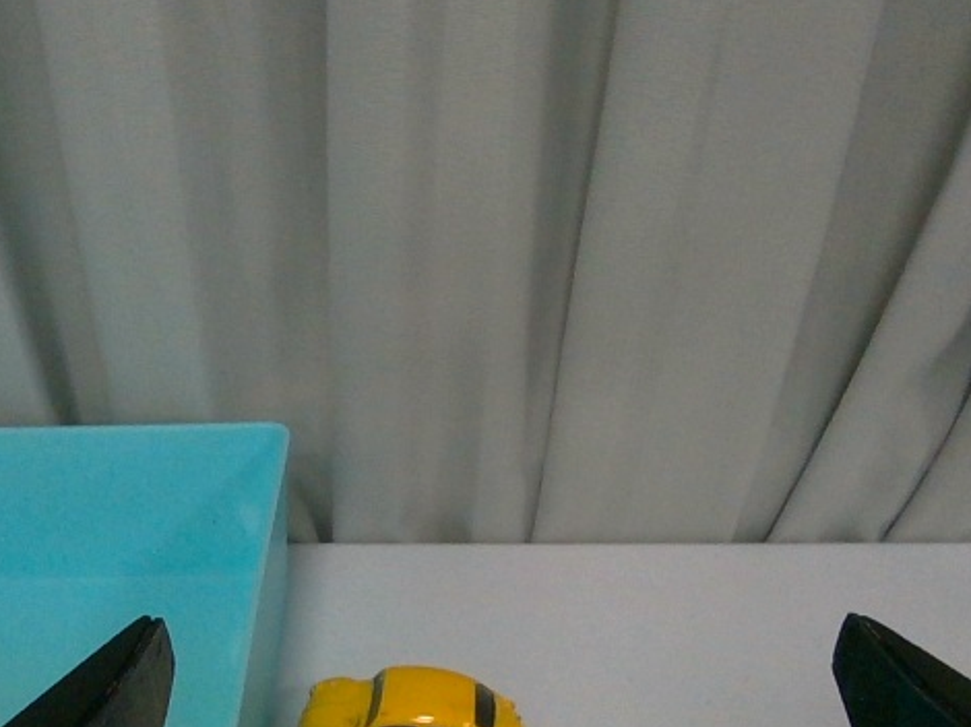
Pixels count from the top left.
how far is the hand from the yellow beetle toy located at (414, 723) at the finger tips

The fingertips are 27.7 centimeters from the yellow beetle toy located at (414, 723).

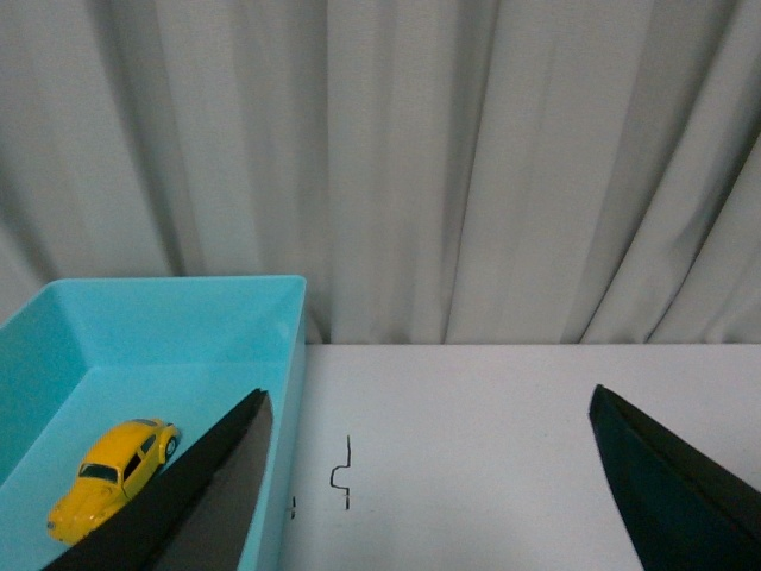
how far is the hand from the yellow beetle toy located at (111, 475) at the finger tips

The fingertips are 31.8 centimeters from the yellow beetle toy located at (111, 475).

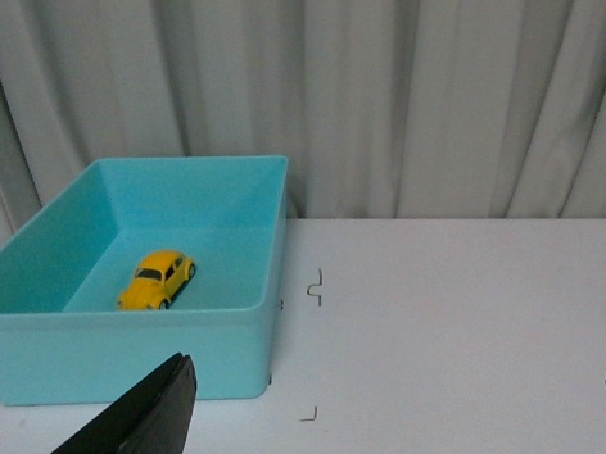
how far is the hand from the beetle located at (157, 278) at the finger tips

The fingertips are 43.6 centimeters from the beetle located at (157, 278).

